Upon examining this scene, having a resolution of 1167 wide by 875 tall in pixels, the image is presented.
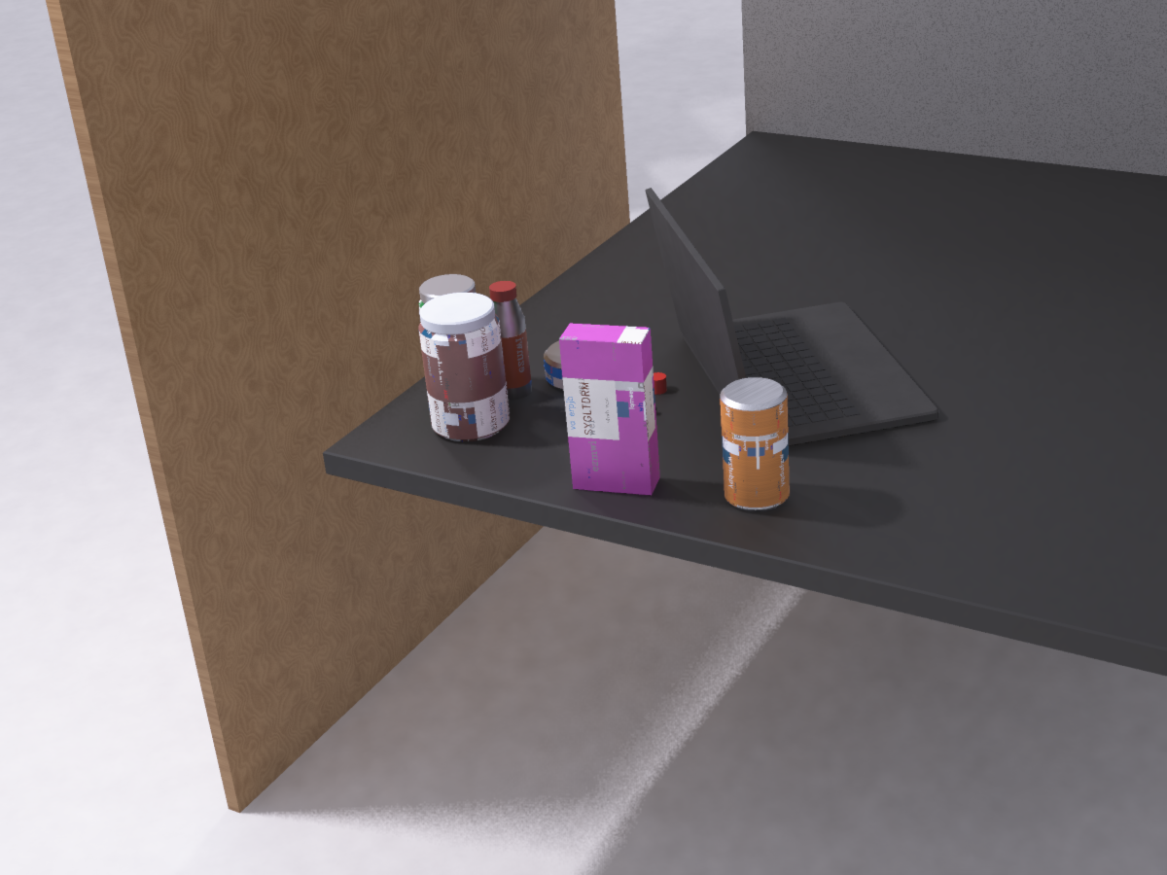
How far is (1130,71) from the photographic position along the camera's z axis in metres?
2.423

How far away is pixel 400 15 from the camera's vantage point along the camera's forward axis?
2325 mm

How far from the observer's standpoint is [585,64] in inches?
108.91

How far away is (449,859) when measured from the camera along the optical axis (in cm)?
222.8

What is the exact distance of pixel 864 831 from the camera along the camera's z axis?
2214 millimetres

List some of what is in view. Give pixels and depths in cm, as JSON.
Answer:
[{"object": "bottle", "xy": [512, 339], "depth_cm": 198.1}, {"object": "jar", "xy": [464, 367], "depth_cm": 188.6}]

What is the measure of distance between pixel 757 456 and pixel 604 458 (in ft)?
0.546

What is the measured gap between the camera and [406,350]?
2.481m

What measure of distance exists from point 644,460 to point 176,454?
634 mm

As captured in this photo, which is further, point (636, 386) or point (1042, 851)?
point (1042, 851)

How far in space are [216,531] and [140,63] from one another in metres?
0.590

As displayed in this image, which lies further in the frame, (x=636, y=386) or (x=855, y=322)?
(x=855, y=322)

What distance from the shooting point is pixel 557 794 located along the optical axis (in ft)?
7.618

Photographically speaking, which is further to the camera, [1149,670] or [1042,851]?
[1042,851]

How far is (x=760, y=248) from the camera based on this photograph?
92.52 inches

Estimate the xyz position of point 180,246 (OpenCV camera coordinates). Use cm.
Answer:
(-47.0, -22.3, 204.1)

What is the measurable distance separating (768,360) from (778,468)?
31.2 centimetres

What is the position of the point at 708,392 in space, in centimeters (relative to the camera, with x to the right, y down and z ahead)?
(14.2, -5.2, 199.6)
